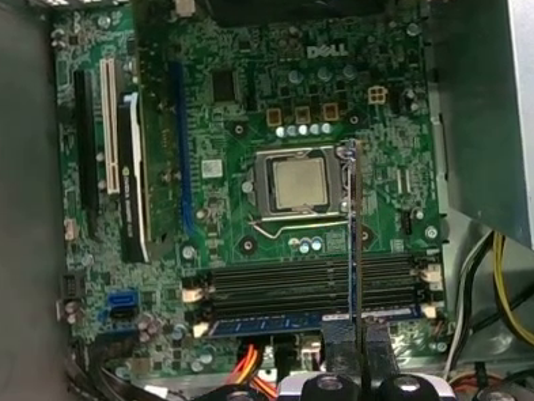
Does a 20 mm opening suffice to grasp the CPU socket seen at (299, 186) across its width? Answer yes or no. no
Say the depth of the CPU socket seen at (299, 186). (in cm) approx. 34.3 cm
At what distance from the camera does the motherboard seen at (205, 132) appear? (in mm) approx. 352 mm
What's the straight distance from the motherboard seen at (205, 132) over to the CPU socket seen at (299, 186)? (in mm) approx. 71 mm
